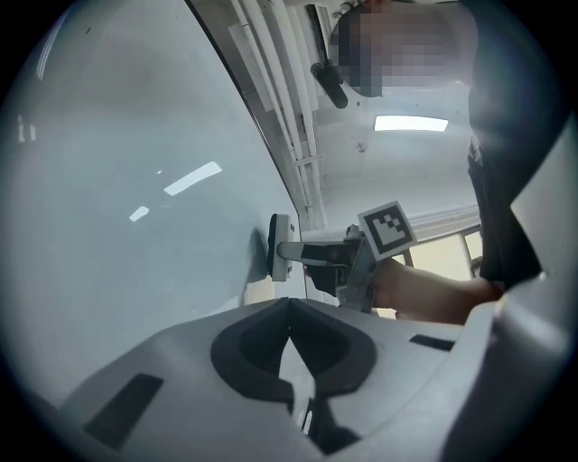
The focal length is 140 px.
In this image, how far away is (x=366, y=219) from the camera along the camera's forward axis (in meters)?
0.161

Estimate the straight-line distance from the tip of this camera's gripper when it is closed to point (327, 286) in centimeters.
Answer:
14.0

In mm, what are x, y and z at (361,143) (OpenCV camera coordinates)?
(1028, -1265, 1610)

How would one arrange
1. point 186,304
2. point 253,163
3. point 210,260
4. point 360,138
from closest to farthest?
point 186,304 < point 210,260 < point 253,163 < point 360,138

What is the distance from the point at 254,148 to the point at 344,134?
2.238m

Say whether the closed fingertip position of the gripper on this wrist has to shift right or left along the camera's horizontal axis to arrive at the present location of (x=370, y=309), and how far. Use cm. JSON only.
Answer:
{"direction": "right", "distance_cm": 10.7}

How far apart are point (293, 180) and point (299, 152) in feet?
2.992

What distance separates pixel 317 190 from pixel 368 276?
2.135 metres

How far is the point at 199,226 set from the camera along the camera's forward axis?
0.365 feet

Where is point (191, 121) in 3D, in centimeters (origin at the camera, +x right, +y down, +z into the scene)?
(-10.5, -11.7, 10.2)

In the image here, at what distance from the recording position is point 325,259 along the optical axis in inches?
6.96

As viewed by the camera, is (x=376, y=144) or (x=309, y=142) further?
(x=376, y=144)

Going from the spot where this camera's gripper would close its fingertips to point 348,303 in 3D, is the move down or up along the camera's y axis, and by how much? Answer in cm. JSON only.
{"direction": "down", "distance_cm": 4.9}

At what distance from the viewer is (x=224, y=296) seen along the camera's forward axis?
125 mm

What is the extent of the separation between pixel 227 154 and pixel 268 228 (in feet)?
0.535

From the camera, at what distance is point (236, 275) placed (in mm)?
152

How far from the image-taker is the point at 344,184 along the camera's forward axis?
8.588ft

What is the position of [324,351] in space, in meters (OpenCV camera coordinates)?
(0.024, 0.082, 0.073)

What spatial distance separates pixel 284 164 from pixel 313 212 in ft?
3.143

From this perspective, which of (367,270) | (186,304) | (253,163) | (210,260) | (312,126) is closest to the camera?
(186,304)

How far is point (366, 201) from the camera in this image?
93.56 inches

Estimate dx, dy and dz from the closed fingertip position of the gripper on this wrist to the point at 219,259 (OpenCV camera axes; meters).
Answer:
(-0.080, -0.024, 0.021)

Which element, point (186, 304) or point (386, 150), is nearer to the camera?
point (186, 304)

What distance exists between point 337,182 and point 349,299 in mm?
2837

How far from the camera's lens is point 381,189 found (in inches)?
95.01

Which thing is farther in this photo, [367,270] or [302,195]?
[302,195]

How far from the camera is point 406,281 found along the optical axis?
0.134 meters
